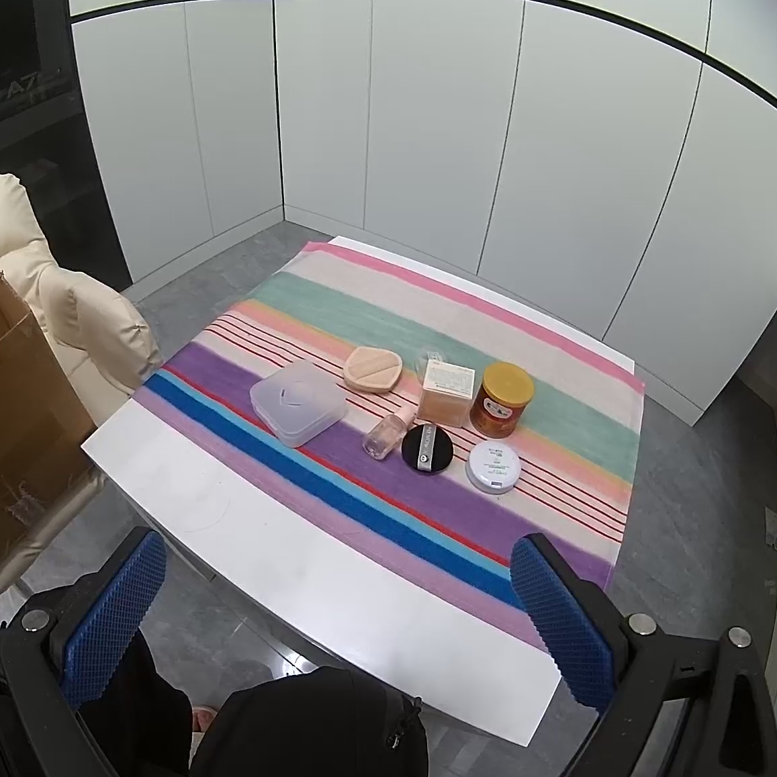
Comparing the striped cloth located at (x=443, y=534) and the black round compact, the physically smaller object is the black round compact.
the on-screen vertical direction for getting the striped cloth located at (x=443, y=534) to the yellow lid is up
